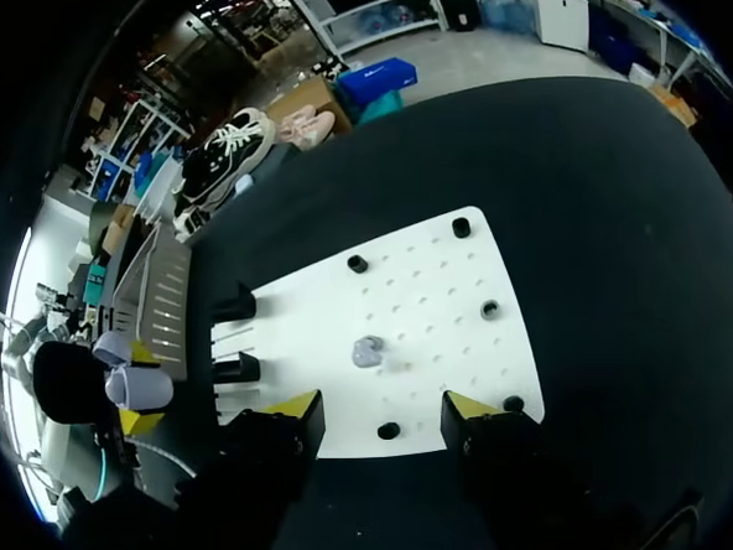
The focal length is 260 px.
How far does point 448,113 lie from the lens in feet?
0.763

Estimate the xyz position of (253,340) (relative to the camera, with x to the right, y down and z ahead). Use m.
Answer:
(-0.109, 0.060, 0.227)

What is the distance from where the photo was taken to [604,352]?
0.364 feet

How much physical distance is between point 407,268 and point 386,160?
123 millimetres

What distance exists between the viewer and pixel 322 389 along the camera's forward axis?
181 mm

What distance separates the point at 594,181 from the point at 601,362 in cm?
14.7

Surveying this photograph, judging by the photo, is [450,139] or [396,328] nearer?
[396,328]

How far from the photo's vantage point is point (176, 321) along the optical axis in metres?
0.300

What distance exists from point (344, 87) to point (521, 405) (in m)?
1.304

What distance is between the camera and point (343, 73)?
106.8 cm

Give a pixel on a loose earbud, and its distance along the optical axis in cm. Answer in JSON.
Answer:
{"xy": [368, 352], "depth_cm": 14.5}

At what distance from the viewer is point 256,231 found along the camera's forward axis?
0.960 ft

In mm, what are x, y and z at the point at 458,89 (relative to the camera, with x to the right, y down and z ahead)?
(555, -1199, 1284)

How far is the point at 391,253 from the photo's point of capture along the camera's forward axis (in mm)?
194

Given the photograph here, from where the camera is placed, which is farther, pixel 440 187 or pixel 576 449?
pixel 440 187

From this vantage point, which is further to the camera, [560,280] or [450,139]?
[450,139]

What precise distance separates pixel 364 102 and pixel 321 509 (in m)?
1.310

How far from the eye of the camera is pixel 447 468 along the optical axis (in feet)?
0.431
